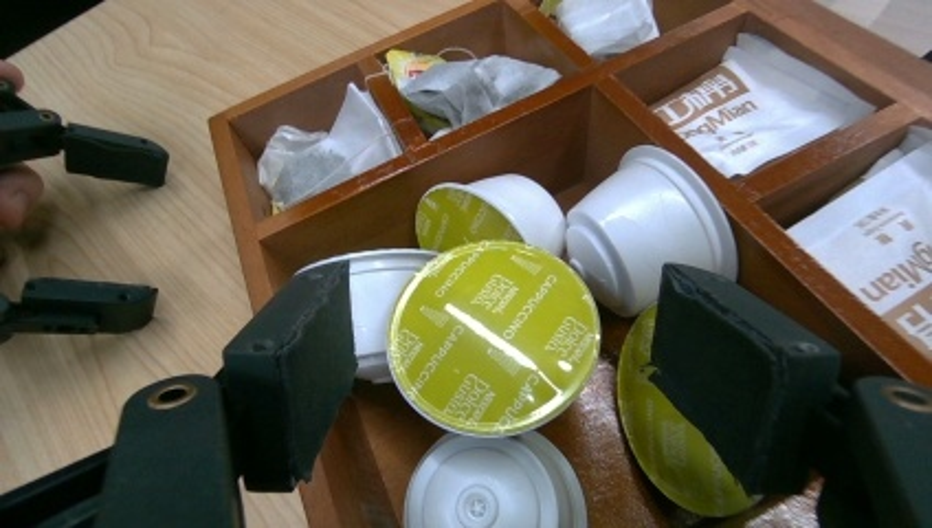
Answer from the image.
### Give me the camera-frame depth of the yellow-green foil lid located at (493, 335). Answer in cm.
11.7 cm.

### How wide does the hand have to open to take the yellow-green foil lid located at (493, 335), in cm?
Close to 5.2 cm.

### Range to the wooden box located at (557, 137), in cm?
Roughly 16.8 cm.

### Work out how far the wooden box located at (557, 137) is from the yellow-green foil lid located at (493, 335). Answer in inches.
They're about 3.3 in apart.

